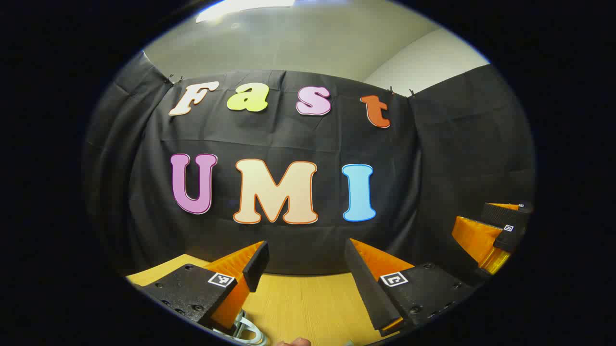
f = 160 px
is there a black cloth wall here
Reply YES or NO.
YES
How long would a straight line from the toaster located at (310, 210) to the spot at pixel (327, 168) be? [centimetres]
There isn't a toaster in this view.
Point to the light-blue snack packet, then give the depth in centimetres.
The camera can't see the light-blue snack packet from here.
